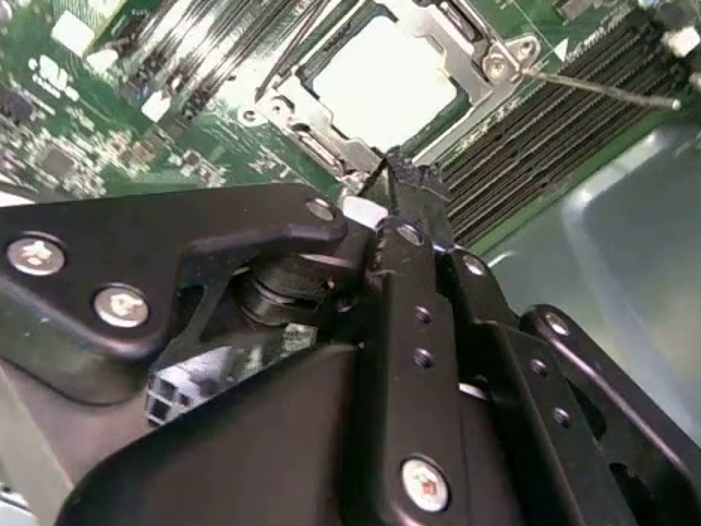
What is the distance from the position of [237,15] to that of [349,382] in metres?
0.17

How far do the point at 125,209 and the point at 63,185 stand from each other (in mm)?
195

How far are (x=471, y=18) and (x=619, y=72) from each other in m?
0.06

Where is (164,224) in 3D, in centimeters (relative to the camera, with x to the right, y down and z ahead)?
(-2.7, -0.6, 8.7)

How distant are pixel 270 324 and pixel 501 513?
0.170 ft

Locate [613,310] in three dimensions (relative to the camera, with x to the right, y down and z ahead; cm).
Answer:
(9.0, 1.6, 20.3)

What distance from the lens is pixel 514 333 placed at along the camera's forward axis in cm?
10.0

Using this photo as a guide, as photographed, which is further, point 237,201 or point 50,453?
point 237,201

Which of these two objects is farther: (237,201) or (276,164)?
(276,164)

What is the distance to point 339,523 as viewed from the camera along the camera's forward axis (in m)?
0.06

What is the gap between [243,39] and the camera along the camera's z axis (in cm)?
21.2

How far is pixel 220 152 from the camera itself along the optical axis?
0.800 feet

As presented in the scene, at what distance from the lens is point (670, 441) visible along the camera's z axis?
0.316ft

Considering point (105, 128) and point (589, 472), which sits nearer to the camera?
point (589, 472)

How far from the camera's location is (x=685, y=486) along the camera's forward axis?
8.8cm

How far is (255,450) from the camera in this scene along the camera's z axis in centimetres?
6.7

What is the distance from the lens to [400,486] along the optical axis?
2.46 inches

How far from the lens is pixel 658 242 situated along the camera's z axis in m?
0.21

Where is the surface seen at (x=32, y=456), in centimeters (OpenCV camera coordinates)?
(-3.5, 2.1, 6.6)

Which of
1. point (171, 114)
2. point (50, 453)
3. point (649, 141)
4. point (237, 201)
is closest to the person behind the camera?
point (50, 453)

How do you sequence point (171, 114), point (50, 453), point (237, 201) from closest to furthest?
1. point (50, 453)
2. point (237, 201)
3. point (171, 114)

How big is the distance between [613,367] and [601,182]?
0.502 ft

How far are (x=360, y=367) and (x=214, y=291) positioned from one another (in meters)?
0.03
